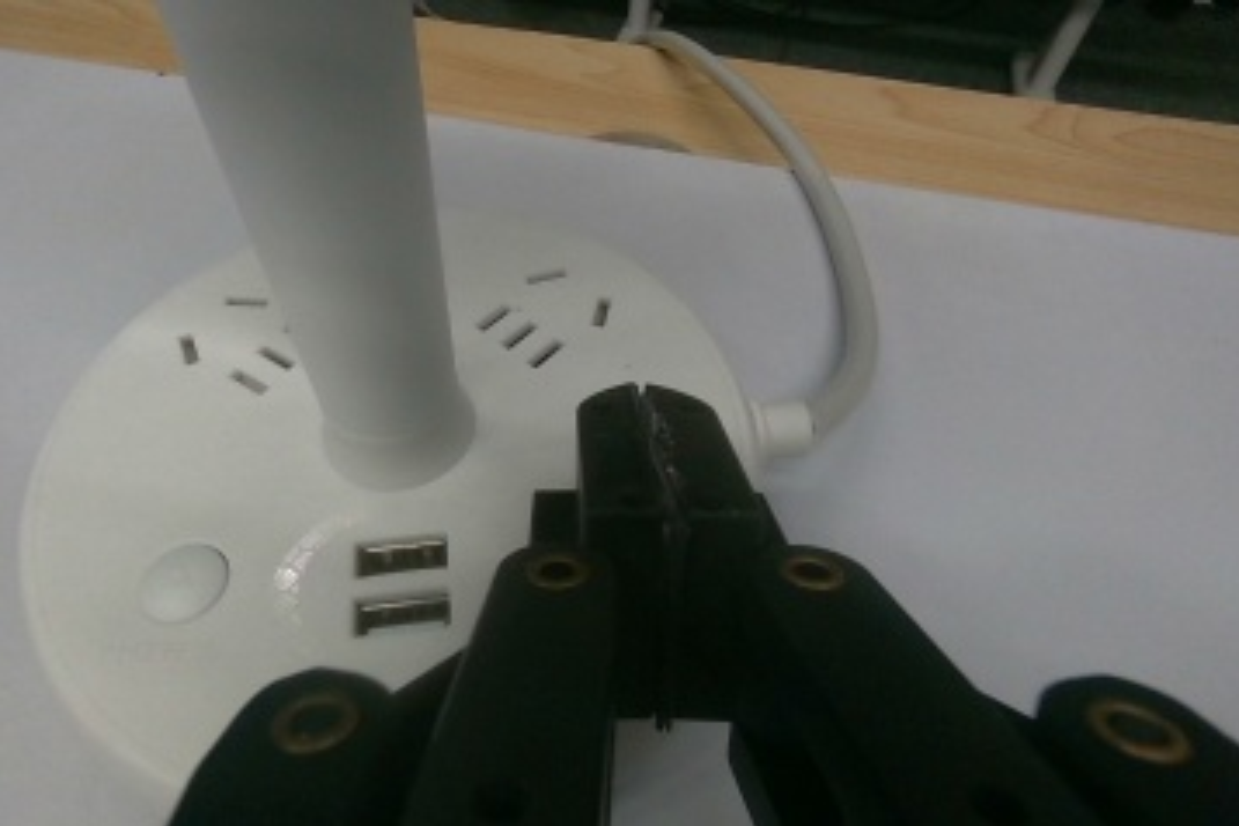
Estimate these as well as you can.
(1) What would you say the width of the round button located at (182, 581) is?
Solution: roughly 1.2 cm
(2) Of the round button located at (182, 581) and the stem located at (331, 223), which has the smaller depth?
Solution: the stem
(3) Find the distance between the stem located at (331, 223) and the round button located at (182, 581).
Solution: roughly 5.9 cm
